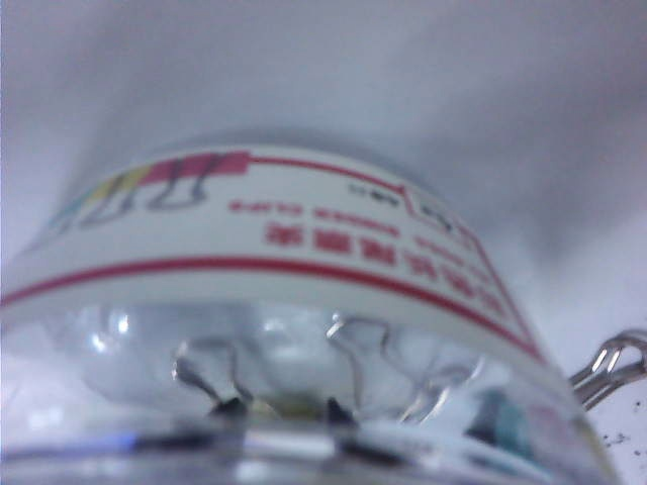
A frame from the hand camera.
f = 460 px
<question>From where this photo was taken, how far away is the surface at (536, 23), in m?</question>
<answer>0.071 metres</answer>
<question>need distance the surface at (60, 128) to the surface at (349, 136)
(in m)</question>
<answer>0.048 metres</answer>
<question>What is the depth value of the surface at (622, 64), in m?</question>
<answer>0.074 metres</answer>
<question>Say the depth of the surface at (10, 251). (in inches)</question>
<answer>3.5 inches</answer>
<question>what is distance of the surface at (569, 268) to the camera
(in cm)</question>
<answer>9.6 centimetres</answer>
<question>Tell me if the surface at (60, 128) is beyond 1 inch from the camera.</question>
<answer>yes</answer>
